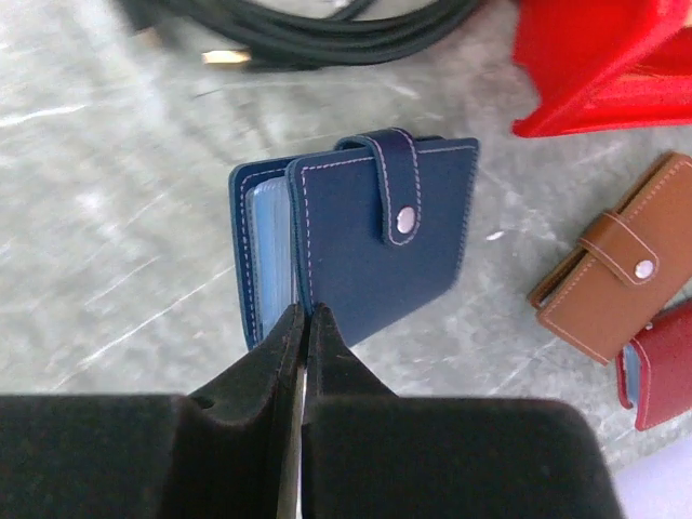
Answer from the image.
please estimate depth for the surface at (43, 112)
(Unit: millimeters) Estimated at 160 mm.
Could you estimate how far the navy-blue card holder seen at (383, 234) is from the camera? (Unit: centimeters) 16.1 cm, roughly.
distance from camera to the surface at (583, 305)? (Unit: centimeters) About 24.7 cm.
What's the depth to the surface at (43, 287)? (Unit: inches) Depth: 7.4 in.
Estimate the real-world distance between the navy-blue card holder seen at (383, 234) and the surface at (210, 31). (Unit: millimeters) Around 88 mm, point to point.
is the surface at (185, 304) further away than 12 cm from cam Yes.
